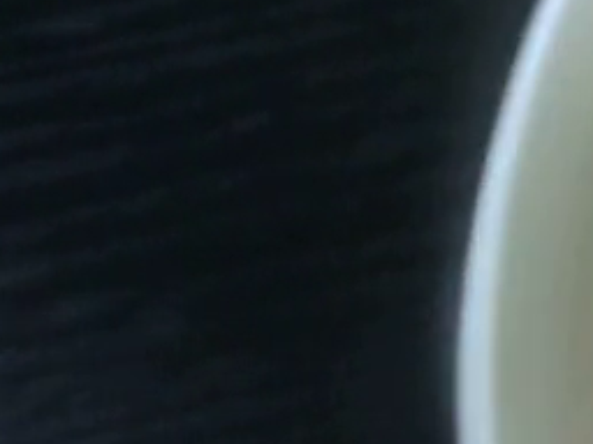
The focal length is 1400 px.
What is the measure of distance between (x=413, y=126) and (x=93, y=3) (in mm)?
26

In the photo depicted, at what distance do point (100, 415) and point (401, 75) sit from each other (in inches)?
1.45

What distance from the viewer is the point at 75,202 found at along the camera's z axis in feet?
0.38

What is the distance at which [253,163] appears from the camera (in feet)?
0.37

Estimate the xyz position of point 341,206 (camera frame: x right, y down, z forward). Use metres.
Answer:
(0.004, -0.001, 0.113)

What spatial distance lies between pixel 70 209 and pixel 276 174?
1.7 cm

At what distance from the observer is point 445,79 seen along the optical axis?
0.362 ft

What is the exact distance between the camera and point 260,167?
113 mm

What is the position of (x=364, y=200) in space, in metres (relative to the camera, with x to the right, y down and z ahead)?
(0.005, -0.002, 0.113)

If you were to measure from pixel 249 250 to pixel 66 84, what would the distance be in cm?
1.9

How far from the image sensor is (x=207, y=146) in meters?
0.11

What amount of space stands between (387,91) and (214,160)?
15mm

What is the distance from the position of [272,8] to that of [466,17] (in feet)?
0.05

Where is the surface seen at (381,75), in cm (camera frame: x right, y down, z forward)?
(0.7, -1.1, 11.1)

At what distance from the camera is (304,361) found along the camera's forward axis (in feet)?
0.38

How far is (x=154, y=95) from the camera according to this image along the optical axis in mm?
113

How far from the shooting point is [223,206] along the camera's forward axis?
0.373ft

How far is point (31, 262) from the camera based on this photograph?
11.5cm
